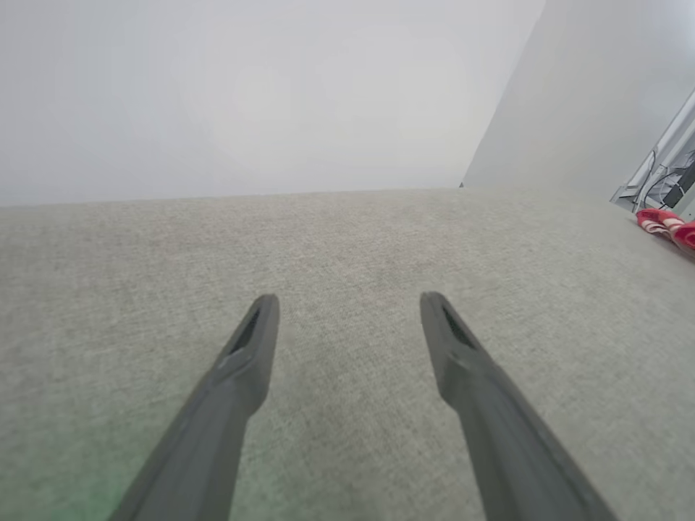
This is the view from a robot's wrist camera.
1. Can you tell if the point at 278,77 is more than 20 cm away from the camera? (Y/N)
Y
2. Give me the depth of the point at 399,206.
28.4 cm
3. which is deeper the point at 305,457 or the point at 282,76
the point at 282,76
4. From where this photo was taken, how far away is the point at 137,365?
11.8 cm
